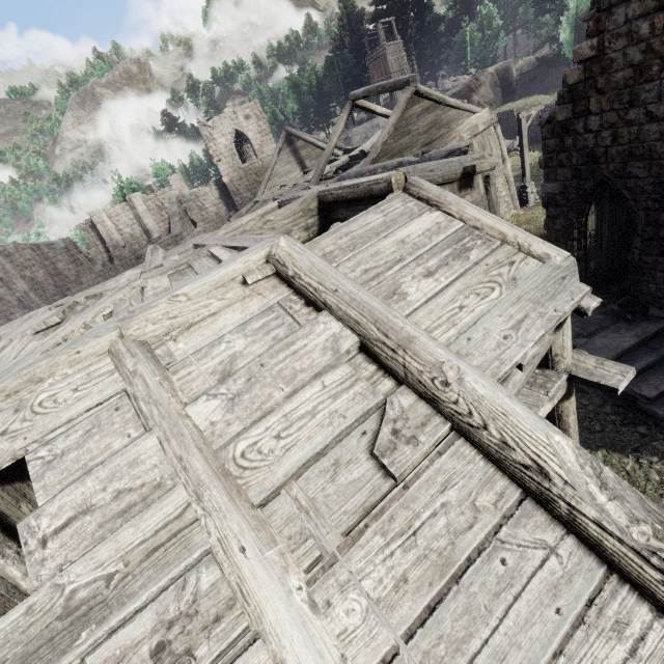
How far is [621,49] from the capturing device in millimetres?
7621

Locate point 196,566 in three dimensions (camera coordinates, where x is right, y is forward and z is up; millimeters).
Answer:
(-995, 2439, -1727)

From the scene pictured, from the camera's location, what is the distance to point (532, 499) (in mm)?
2527

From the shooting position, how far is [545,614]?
2.14 meters

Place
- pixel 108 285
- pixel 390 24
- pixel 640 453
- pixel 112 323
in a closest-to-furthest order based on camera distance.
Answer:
1. pixel 112 323
2. pixel 108 285
3. pixel 640 453
4. pixel 390 24

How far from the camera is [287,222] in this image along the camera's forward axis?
22.6 feet

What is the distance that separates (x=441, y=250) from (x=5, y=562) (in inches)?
239

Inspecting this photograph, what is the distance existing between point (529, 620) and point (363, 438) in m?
1.57

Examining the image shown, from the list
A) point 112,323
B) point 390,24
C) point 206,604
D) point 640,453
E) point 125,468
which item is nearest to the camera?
point 206,604

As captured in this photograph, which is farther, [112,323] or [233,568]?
[112,323]

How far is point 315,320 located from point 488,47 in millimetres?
62910

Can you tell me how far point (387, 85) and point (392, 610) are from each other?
1775cm

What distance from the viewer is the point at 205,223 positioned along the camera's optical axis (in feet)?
112

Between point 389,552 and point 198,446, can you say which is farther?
point 198,446

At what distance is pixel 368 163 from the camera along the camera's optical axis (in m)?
14.0

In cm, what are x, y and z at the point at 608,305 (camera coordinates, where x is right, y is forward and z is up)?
(868, 1042, 83)

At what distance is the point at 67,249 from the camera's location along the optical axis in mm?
28688

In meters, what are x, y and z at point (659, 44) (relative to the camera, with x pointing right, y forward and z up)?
(6.94, 7.04, 6.10)

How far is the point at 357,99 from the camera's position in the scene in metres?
16.8

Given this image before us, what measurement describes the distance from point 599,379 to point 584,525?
2.98 metres

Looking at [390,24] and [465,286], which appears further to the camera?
[390,24]

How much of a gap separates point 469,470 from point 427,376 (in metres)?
0.82

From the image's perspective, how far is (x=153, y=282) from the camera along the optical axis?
5.39 metres
